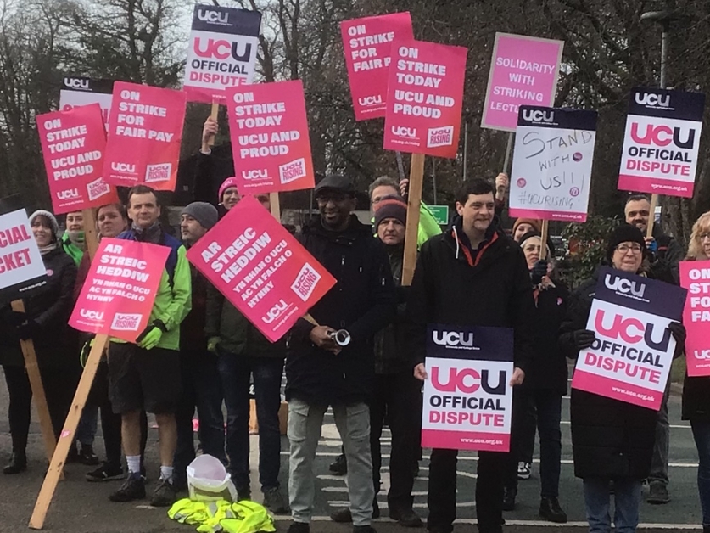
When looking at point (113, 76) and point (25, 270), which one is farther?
point (113, 76)

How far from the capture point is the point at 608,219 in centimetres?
2175

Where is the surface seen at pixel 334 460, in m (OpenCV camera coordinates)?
(-0.16, 1.54, 8.12)

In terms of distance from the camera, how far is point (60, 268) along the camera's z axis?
7222 mm

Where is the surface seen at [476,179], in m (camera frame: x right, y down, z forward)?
(0.67, -0.48, 5.72)

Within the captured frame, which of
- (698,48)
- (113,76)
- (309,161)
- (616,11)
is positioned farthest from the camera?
(113,76)

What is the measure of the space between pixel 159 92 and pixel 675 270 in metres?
3.48

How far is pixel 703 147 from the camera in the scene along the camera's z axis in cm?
2164

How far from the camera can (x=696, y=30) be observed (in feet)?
52.1

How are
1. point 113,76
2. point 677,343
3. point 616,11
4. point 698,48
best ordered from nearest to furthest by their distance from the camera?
point 677,343
point 698,48
point 616,11
point 113,76

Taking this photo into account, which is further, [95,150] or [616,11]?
[616,11]

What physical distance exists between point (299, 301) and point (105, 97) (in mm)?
3180

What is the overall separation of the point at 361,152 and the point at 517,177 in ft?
98.4

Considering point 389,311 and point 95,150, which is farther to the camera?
point 95,150

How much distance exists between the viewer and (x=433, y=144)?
6634 millimetres

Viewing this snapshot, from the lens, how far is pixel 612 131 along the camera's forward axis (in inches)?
908

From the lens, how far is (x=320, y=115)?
3030cm

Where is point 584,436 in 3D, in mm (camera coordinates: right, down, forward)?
(1207, 898, 5467)

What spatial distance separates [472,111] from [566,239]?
5278 millimetres

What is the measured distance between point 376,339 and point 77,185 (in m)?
2.37

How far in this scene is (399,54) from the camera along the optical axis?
652 cm

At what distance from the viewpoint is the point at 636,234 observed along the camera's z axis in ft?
18.6

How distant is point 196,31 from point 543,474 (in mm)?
4024
